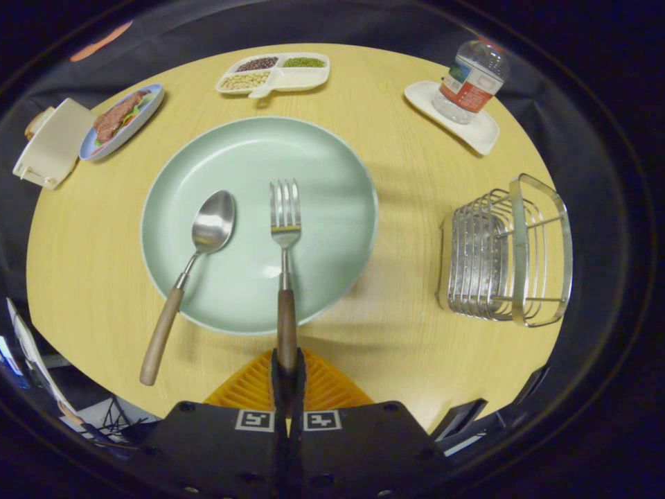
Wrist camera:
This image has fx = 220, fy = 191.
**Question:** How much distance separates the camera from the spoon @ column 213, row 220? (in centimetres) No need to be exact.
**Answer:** Roughly 17 centimeters.

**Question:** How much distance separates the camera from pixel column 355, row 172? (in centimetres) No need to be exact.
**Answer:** Roughly 17 centimeters.

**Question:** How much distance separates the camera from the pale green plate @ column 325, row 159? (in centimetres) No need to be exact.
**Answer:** Roughly 19 centimeters.

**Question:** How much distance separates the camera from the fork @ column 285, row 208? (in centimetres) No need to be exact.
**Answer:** Roughly 18 centimeters.

